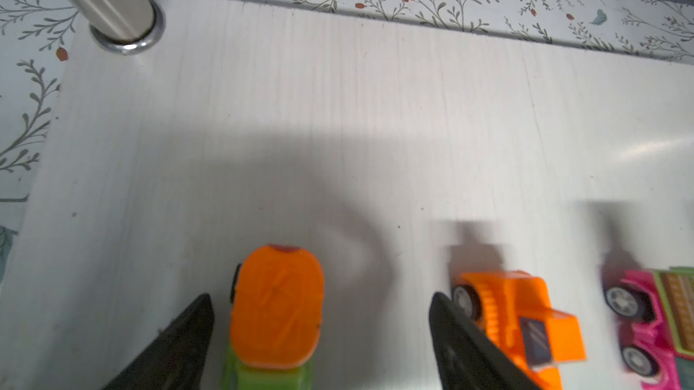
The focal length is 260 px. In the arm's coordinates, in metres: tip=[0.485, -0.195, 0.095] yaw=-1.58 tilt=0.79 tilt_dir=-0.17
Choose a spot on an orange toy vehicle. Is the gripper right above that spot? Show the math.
Orange toy vehicle: pixel (503, 299)
Where the gripper would land: (317, 311)
Offset right in the image: about 0.068 m
Offset up in the image: about 0.003 m
Image right, in the arm's axes = (cos(yaw), sin(yaw)) = (cos(-1.58), sin(-1.58)) = (-0.009, -1.000)
Image up, in the arm's axes = (-sin(yaw), cos(yaw)) = (1.000, -0.009)
Move = offset right * image right + offset up * image up = 0.068 * (-0.009, -1.000) + 0.003 * (1.000, -0.009) = (0.002, -0.068) m
Target = tip + move = (0.485, -0.195) + (0.002, -0.068) = (0.487, -0.263) m
Length of the move = sqrt(0.002^2 + (-0.068)^2) = 0.068 m
Lined up (within 0.02 m)? 0.068 >= 0.02, so no
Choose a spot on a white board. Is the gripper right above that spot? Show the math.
White board: pixel (425, 153)
Where the gripper would land: (317, 311)
Offset right in the image: about 0.055 m
Offset up in the image: about 0.062 m
Image right, in the arm's axes = (cos(yaw), sin(yaw)) = (cos(-1.58), sin(-1.58)) = (-0.009, -1.000)
Image up, in the arm's axes = (-sin(yaw), cos(yaw)) = (1.000, -0.009)
Move = offset right * image right + offset up * image up = 0.055 * (-0.009, -1.000) + 0.062 * (1.000, -0.009) = (0.062, -0.056) m
Target = tip + move = (0.485, -0.195) + (0.062, -0.056) = (0.547, -0.251) m
Length of the move = sqrt(0.062^2 + (-0.056)^2) = 0.084 m
Lined up (within 0.02 m)? 0.084 >= 0.02, so no
